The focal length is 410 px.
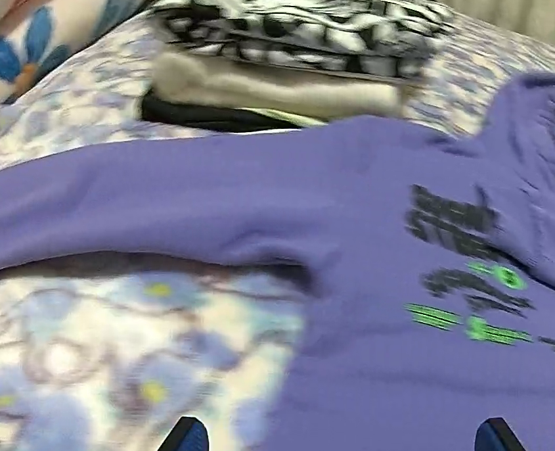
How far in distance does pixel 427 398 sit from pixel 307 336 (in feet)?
0.248

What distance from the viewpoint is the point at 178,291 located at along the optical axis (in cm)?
25.3

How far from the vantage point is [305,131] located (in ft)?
1.254

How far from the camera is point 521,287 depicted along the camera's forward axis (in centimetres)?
26.9

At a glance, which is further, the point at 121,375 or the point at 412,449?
the point at 121,375

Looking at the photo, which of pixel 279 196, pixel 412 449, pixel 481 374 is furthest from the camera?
pixel 279 196

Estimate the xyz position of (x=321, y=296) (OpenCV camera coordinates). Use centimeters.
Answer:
(2.6, 4.2, 23.6)

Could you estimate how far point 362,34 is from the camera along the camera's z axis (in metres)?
0.355

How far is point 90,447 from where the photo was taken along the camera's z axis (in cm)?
17.0

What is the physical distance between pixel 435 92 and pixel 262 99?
269 mm

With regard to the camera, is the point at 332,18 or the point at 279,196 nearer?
the point at 279,196

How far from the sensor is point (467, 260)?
11.05 inches

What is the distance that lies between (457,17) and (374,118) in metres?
0.877

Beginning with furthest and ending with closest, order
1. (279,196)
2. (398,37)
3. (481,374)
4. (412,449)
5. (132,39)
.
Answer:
(132,39), (398,37), (279,196), (481,374), (412,449)

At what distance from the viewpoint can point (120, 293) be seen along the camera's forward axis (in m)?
0.250

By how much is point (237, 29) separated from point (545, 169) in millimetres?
356

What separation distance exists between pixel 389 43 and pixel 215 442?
0.352 m

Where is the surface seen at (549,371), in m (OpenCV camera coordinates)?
(0.174, 0.087, 0.205)

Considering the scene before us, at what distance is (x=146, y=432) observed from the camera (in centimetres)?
18.2

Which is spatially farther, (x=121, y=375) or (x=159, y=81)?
(x=159, y=81)

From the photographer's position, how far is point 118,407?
0.191 meters

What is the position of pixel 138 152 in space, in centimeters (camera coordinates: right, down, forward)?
(-12.3, -6.9, 34.6)

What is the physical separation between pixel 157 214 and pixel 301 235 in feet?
0.324
